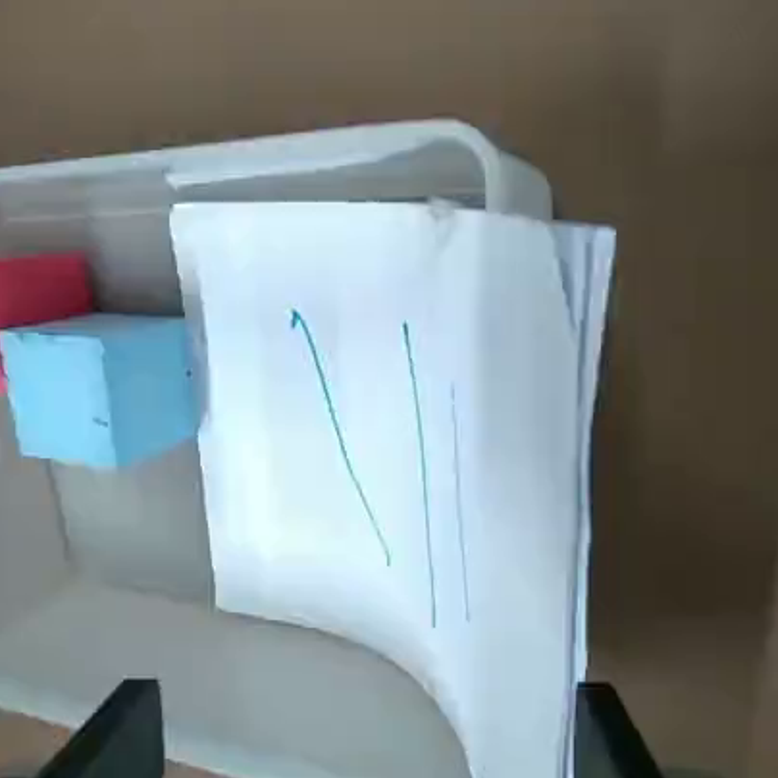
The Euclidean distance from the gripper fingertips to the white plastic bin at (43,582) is 35.9 cm.
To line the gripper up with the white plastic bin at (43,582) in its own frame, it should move 21.7 cm to the left and 6.3 cm down.
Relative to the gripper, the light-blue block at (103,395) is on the left.
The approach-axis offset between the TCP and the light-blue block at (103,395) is 17.4 cm.
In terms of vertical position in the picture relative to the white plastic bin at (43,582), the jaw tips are further down.
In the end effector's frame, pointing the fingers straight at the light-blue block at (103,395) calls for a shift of 12.9 cm to the left and 5.4 cm up.
